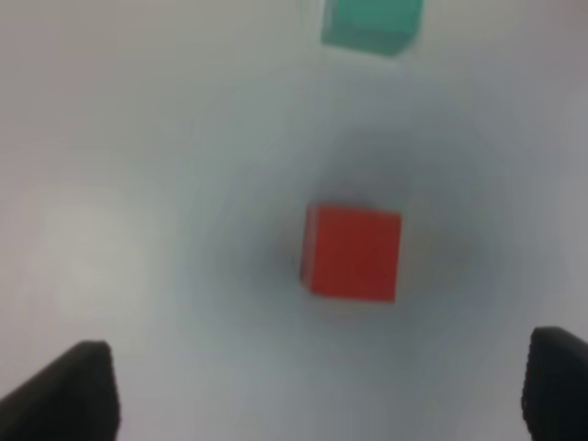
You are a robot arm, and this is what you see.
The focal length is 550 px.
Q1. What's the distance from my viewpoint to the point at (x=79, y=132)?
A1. 25.7 centimetres

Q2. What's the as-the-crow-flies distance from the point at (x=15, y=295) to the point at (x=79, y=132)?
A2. 7.9 centimetres

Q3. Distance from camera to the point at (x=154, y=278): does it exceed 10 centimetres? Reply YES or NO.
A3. YES

